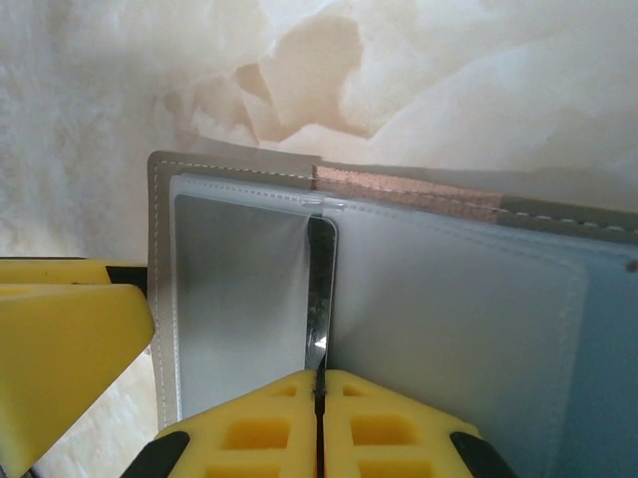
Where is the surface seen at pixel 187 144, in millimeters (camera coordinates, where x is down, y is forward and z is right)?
(-32, 125, -42)

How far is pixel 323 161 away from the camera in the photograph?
9.4 centimetres

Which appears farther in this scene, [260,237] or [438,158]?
[260,237]

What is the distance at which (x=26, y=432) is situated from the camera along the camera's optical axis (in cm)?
7.4

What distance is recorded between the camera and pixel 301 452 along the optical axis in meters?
0.058

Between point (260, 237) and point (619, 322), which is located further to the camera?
point (260, 237)

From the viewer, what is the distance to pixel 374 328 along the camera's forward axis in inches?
3.39

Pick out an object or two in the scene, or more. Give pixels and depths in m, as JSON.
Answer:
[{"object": "dark credit card", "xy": [321, 289], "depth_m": 0.092}]

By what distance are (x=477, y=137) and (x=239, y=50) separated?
0.068 meters

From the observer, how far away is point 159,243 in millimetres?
125

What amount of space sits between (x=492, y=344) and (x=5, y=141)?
0.947 feet

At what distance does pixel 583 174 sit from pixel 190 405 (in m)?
0.127

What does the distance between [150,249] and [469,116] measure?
0.103 metres

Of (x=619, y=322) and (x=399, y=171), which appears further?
(x=399, y=171)

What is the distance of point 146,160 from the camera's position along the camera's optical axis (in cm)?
14.2

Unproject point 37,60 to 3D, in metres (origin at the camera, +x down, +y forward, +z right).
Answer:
(-0.089, 0.188, -0.137)

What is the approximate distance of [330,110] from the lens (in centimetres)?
9.0

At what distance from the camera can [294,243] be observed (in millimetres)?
95
